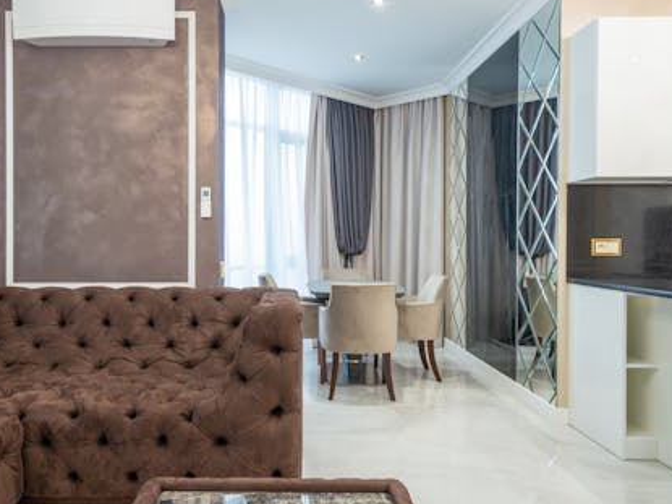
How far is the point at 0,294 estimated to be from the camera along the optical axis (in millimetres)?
2913

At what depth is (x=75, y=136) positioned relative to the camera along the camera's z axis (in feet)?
11.2

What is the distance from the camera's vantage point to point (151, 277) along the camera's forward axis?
3.51 m

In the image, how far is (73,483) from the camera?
2332mm

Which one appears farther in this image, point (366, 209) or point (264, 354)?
point (366, 209)

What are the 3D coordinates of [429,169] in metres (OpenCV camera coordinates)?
(0.96, -0.88, 6.92)

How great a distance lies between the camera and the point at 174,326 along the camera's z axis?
2.97 m

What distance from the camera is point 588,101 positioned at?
367 cm

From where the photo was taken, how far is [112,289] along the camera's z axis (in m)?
3.03

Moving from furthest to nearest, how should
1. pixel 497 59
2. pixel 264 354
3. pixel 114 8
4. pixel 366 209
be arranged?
pixel 366 209, pixel 497 59, pixel 114 8, pixel 264 354

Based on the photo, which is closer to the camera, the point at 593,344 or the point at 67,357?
the point at 67,357

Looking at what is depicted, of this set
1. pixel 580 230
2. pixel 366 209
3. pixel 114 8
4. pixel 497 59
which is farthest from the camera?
pixel 366 209

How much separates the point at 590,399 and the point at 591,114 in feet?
5.10

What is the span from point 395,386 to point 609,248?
5.91 ft

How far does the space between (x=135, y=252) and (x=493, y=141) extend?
313 centimetres

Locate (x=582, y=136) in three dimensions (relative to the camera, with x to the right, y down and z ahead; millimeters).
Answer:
(1343, -641, 3759)

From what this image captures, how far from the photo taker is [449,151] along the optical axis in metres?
6.76

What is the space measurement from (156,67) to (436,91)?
3.90 m

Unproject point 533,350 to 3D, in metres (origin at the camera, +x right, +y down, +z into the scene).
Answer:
(1.28, 0.66, 4.44)

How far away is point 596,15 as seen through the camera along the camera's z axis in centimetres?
399

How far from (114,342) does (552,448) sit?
93.0 inches

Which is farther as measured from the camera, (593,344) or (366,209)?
(366,209)

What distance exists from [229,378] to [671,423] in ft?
7.27
